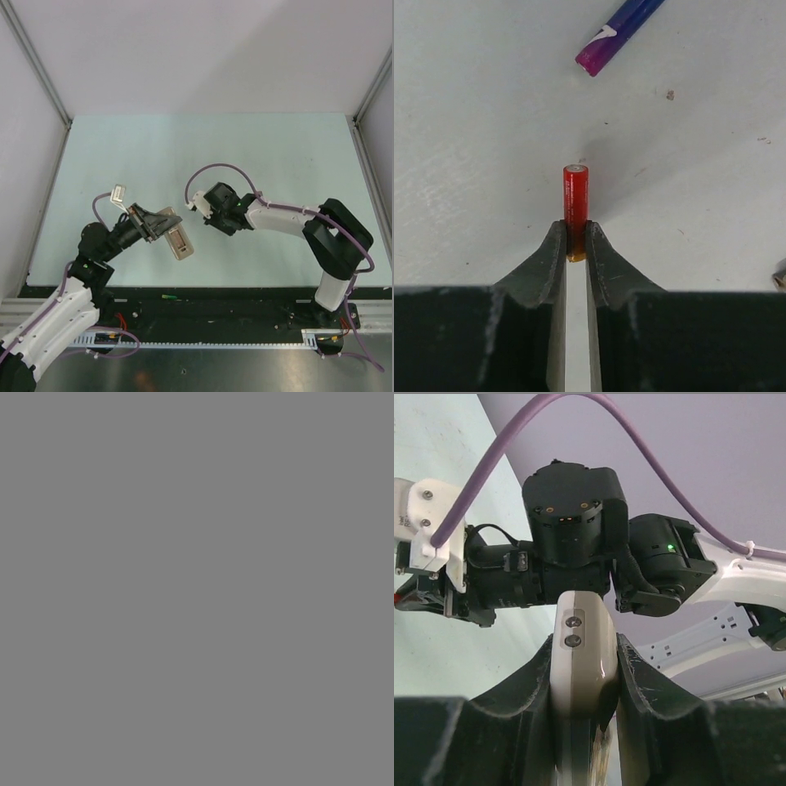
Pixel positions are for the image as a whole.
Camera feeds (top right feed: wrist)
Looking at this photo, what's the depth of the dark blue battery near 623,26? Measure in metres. 0.121
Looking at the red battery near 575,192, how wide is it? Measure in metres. 0.010
